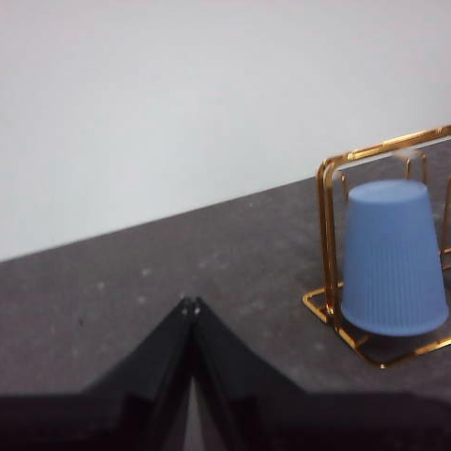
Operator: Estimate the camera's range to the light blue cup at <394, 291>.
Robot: 33.0 cm
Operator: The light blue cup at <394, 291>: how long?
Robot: 12.4 cm
